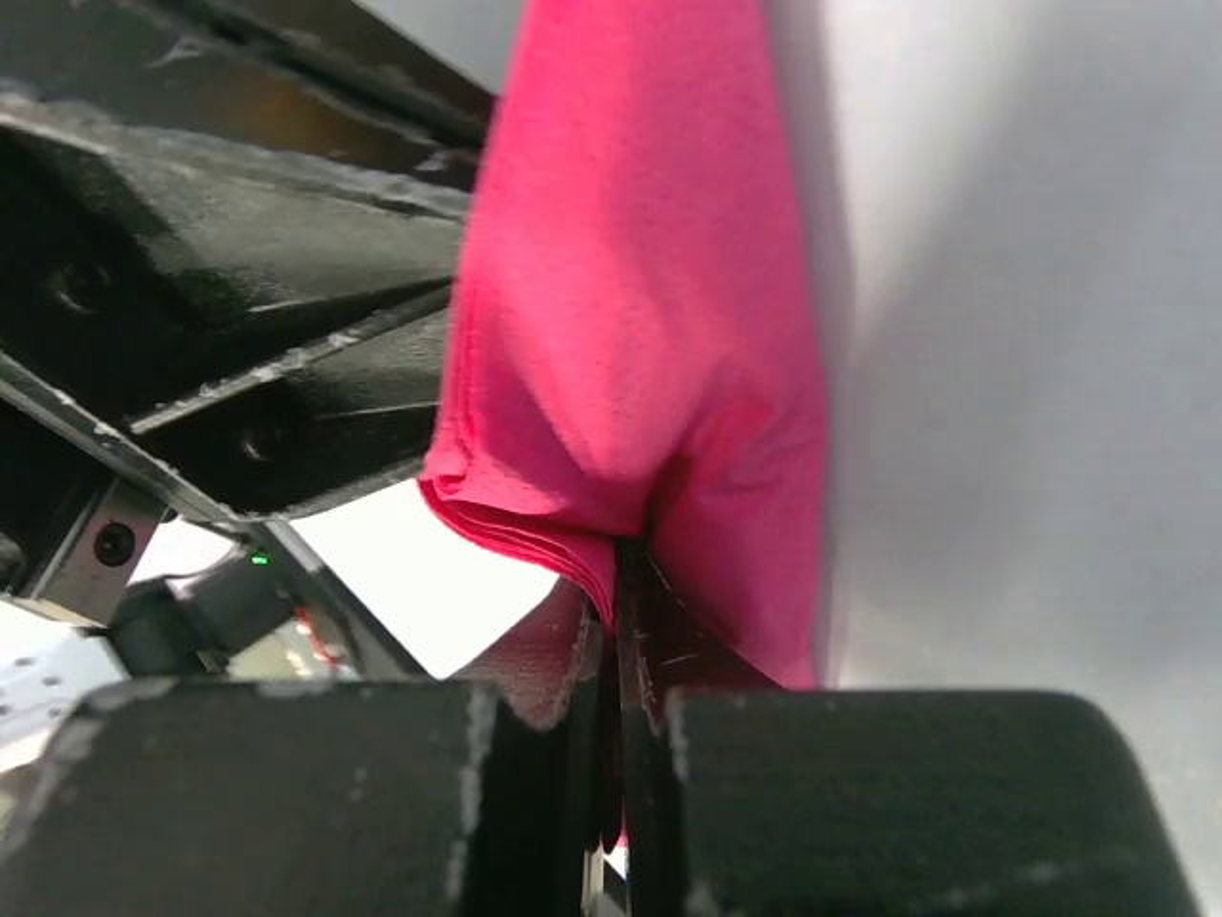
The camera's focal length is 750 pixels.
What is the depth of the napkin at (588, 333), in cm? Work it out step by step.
True span ≈ 5.1 cm
Opposite edges: (451, 327), (815, 345)
Span in pixels = sqrt((815 - 451)^2 + (345 - 327)^2) = 364 px
Depth = focal length * true span / span in pixels = 750 * 5.1 / 364 = 10.5 cm
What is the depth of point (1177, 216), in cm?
7.7
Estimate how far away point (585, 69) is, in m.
0.083
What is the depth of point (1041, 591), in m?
0.109
